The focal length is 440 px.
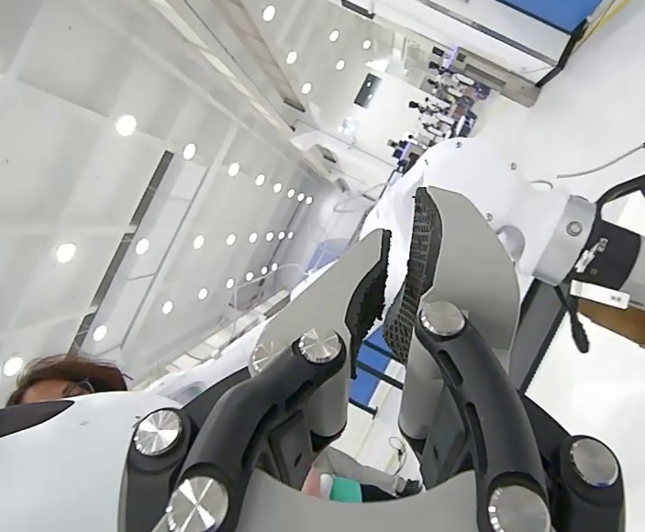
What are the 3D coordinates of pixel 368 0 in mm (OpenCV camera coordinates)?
(397, -2599, 4071)

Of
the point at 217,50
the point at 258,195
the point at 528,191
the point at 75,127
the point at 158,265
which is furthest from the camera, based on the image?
the point at 258,195

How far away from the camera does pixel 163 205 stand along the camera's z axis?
5192mm

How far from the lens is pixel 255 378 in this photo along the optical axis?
84mm

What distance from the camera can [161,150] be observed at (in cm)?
494.5

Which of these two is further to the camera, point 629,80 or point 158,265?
point 158,265

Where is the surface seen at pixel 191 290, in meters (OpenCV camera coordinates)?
(-1.762, 0.330, 6.200)

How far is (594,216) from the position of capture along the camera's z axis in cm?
31.4

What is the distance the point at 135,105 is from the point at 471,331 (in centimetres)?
504.4

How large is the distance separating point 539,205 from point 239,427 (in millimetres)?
308

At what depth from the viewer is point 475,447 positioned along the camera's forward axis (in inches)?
2.73

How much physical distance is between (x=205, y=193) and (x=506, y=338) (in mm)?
5899

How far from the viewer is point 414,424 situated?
0.322 ft

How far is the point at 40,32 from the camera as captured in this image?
11.613 feet

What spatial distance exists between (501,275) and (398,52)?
6.337 metres

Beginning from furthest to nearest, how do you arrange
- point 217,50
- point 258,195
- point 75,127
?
point 258,195, point 217,50, point 75,127

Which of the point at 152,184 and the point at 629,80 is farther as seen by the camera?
the point at 152,184

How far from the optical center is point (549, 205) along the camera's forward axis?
0.317m

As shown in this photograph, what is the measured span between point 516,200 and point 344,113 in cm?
618.7

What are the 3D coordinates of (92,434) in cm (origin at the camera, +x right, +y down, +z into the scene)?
(-18.5, 13.5, 39.2)

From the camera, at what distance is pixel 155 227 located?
5.227m

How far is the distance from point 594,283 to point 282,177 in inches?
260.95
